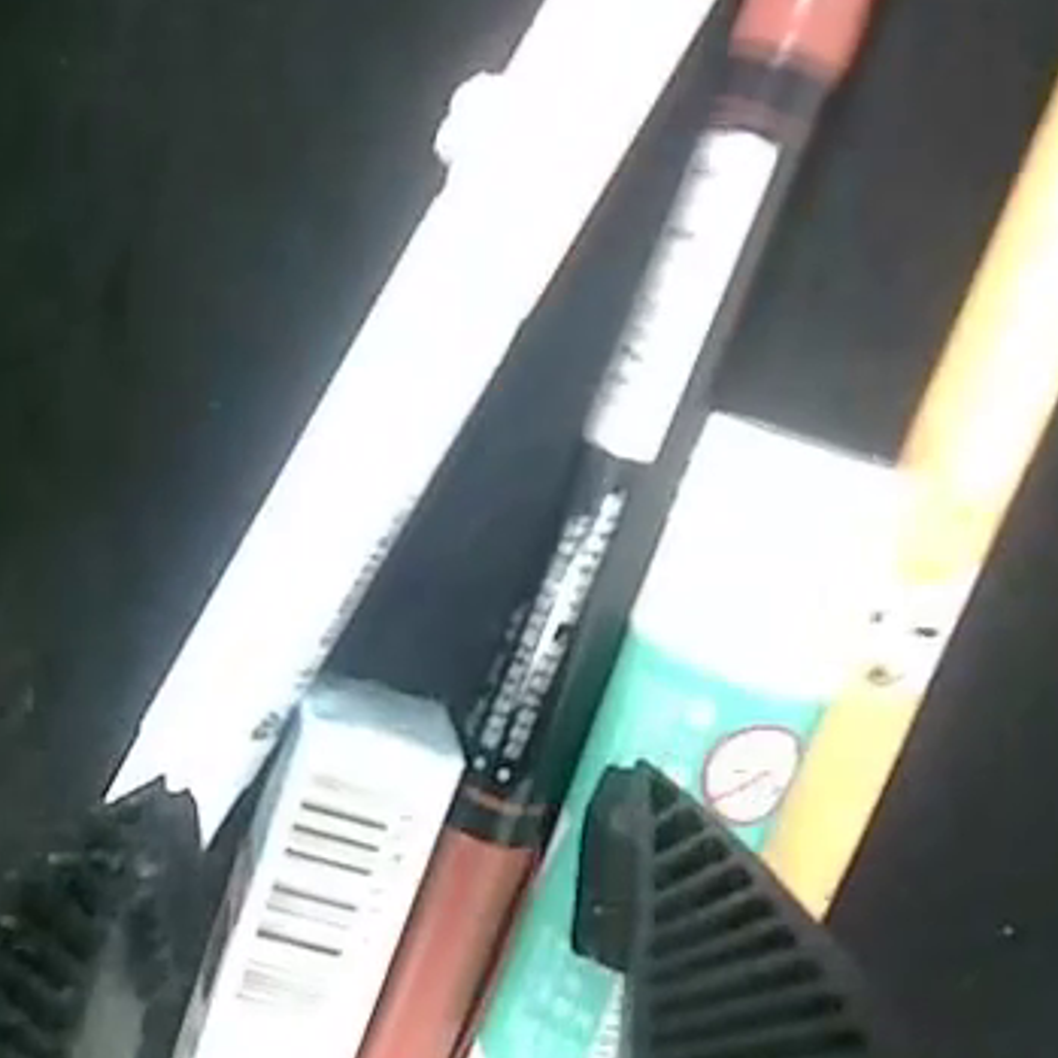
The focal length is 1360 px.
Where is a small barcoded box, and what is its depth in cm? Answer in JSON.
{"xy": [295, 977], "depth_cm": 13.7}
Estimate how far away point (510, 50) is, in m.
0.13
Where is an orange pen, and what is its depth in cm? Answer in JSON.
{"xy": [1038, 356], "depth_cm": 12.8}
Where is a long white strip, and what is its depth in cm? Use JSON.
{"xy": [435, 386], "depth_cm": 12.8}
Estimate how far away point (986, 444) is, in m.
0.13
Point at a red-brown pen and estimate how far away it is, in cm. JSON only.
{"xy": [583, 644], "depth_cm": 13.7}
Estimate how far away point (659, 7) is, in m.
0.12
